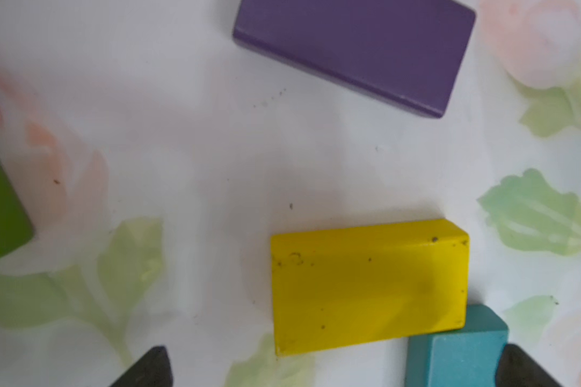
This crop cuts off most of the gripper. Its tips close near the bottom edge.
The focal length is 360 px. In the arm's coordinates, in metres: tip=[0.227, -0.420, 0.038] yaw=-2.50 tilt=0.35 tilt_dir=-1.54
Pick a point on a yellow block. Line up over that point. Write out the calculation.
Yellow block: pixel (370, 287)
Spot straight below the gripper: (329, 335)
Offset right in the picture ≈ 0.013 m
Offset up in the picture ≈ 0.013 m
Picture right, in the arm's axes = (cos(yaw), sin(yaw)) = (cos(-2.50), sin(-2.50)) = (-0.801, -0.598)
Picture up, in the arm's axes = (-sin(yaw), cos(yaw)) = (0.598, -0.801)
Move = offset right × picture right + offset up × picture up = 0.013 × (-0.801, -0.598) + 0.013 × (0.598, -0.801) = (-0.003, -0.018) m
Target = tip + move = (0.227, -0.420) + (-0.003, -0.018) = (0.224, -0.438) m
Distance to move = √((-0.003)² + (-0.018)²) = 0.018 m
Lined up already (within 0.02 m)? 0.018 < 0.02, so yes
